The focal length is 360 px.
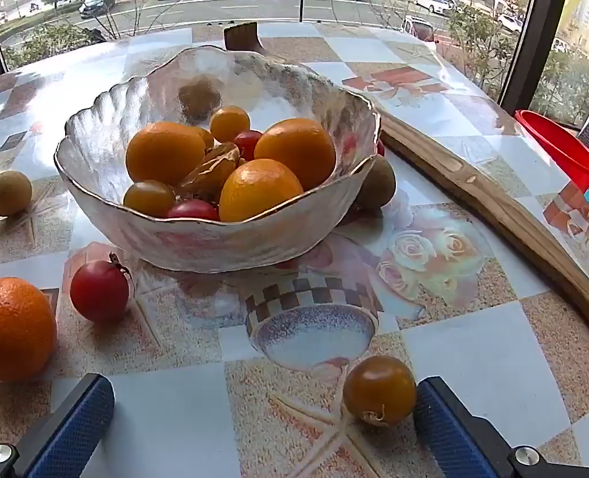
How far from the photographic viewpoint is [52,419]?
70mm

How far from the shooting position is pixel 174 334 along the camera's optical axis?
12.1cm

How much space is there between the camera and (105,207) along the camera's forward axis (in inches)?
3.70

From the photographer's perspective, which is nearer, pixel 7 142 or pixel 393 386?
pixel 393 386

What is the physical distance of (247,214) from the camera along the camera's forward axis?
4.82 inches

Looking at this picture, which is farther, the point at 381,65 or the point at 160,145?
the point at 381,65

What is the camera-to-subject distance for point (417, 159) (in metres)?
0.192

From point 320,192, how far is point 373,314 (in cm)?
5.7

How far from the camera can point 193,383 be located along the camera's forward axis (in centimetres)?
10.9

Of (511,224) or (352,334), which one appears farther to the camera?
(511,224)

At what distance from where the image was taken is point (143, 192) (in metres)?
0.135

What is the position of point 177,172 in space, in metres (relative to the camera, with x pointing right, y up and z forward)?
(-0.049, 0.029, 0.146)

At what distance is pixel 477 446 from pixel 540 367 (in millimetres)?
79

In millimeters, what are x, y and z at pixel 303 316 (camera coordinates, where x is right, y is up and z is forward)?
(3, -28, 130)

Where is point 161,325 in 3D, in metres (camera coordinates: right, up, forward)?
(-0.048, -0.031, 0.123)

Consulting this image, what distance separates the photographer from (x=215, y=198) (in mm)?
141

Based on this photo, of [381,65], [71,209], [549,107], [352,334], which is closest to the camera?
[352,334]

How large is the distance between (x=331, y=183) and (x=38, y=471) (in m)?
0.107

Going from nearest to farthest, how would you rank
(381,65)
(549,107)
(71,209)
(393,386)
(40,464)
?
(40,464) → (393,386) → (71,209) → (381,65) → (549,107)

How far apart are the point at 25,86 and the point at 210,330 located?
0.348m

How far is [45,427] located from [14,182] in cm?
14.1

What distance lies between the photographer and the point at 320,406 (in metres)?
0.108

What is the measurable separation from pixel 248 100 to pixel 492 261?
0.153 meters
